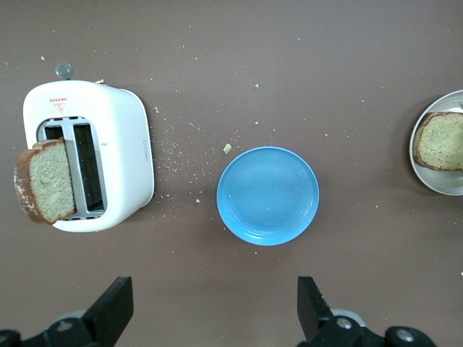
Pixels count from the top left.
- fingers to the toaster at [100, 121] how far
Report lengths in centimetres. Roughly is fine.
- 32 centimetres
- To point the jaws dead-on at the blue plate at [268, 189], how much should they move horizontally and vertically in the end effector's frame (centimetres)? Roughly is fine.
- Right: 8 centimetres / up: 0 centimetres
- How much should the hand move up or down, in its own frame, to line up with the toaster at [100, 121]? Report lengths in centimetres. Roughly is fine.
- Up: 12 centimetres
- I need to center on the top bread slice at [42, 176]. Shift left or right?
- Left
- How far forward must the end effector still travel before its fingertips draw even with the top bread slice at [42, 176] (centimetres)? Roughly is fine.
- 19 centimetres
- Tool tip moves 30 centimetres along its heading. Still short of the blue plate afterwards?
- Yes
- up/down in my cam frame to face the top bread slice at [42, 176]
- Up
